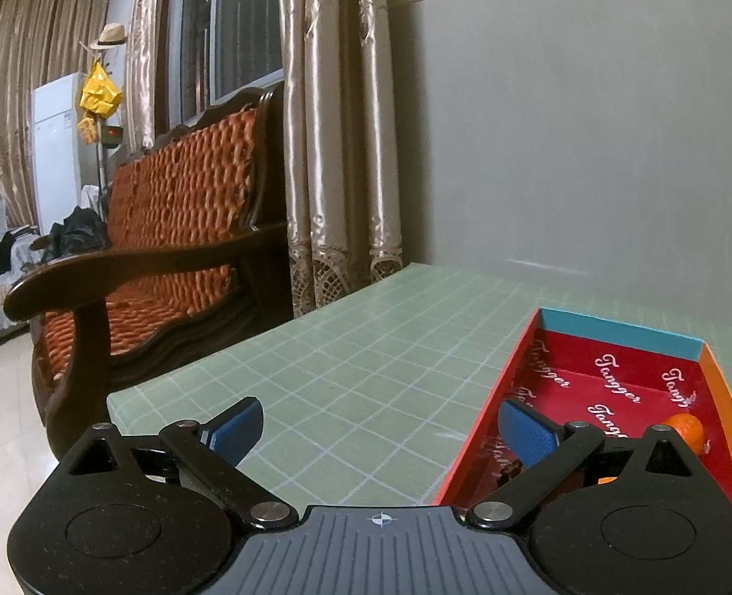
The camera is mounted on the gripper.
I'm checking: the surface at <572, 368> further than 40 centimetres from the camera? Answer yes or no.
No.
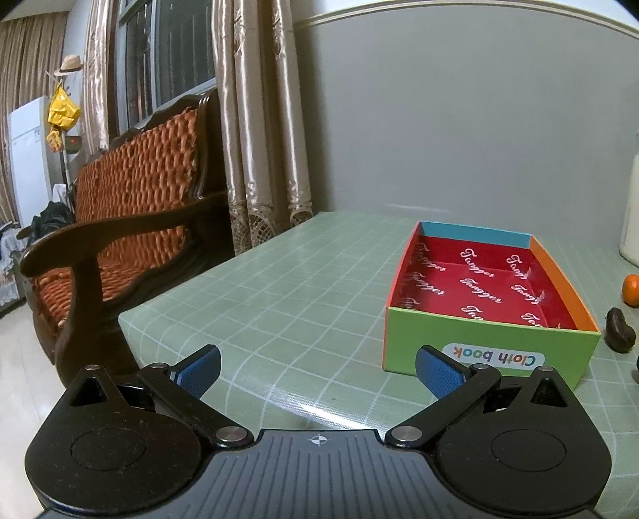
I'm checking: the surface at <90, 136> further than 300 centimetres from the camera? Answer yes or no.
No.
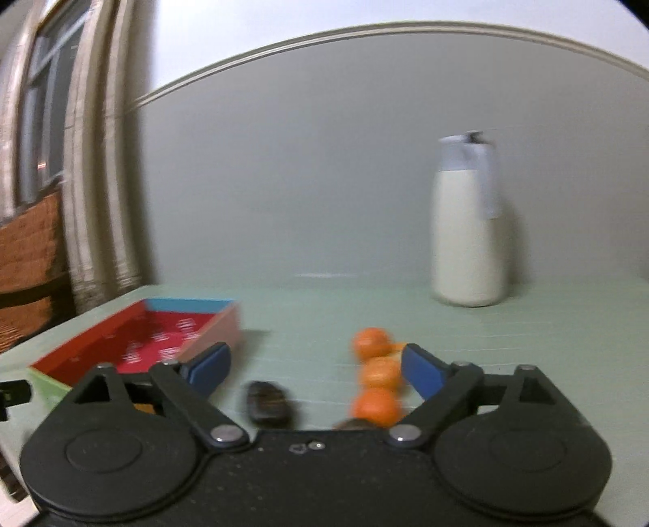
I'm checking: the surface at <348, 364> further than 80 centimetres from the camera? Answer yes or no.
No.
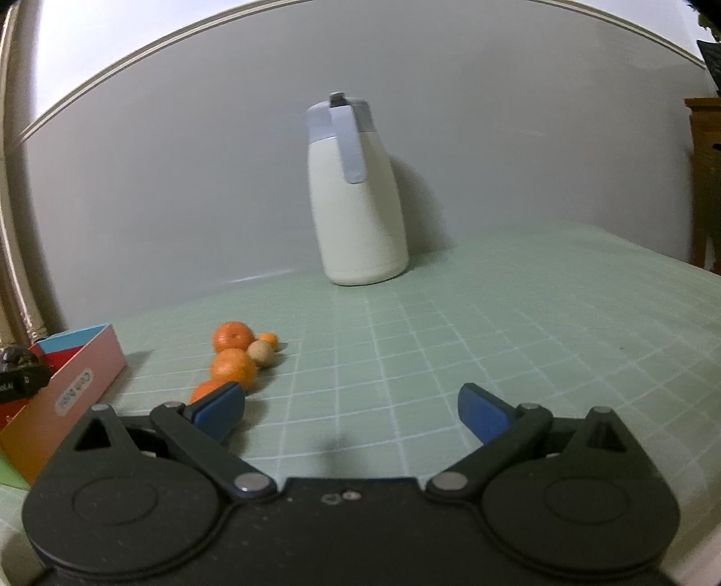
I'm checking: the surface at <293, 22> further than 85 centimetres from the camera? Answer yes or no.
No.
